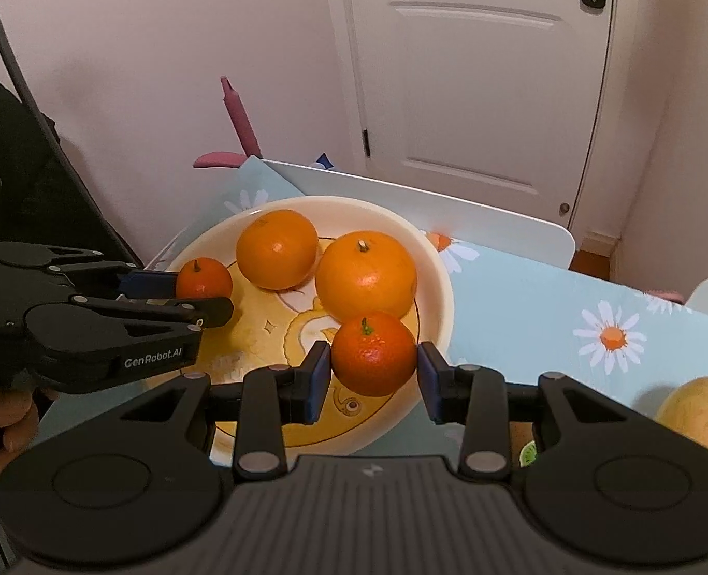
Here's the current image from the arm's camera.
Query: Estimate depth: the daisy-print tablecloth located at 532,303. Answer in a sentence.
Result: Seen from the camera, the daisy-print tablecloth located at 532,303 lies at a depth of 24.5cm.
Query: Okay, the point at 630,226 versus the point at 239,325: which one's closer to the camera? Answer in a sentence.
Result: Weighing the point at 630,226 against the point at 239,325 for camera distance, the nearer is the point at 239,325.
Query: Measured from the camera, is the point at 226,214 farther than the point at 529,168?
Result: no
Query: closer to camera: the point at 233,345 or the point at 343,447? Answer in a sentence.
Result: The nearer to the camera, of the point at 233,345 and the point at 343,447, is the point at 343,447.
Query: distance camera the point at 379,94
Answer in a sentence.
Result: The camera sees the point at 379,94 at a depth of 117.9cm.
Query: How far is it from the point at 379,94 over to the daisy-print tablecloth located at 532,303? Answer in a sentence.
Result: Measured point to point, the point at 379,94 and the daisy-print tablecloth located at 532,303 are 114.3cm apart.
